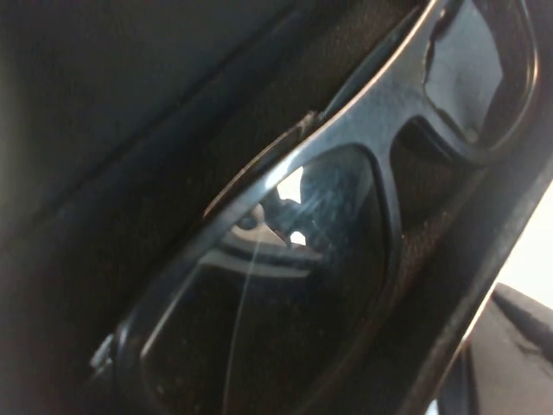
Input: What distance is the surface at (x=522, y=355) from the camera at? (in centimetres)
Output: around 7.5 cm
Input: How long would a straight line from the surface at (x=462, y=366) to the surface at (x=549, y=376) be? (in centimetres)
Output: around 1.0 cm
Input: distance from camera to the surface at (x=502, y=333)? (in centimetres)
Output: around 8.4 cm
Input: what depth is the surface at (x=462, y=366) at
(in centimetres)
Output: around 7.1 cm
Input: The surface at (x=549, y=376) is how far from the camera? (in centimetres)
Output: around 6.7 cm
